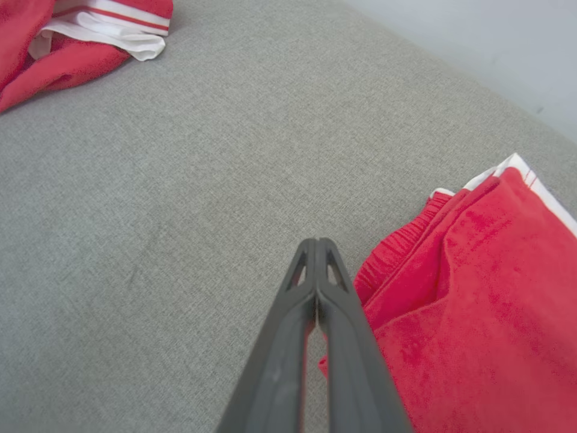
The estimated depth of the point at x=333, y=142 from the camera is 20.7 centimetres.
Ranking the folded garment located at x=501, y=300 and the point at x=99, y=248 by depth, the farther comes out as the point at x=99, y=248.
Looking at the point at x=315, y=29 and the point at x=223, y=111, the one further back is the point at x=315, y=29.
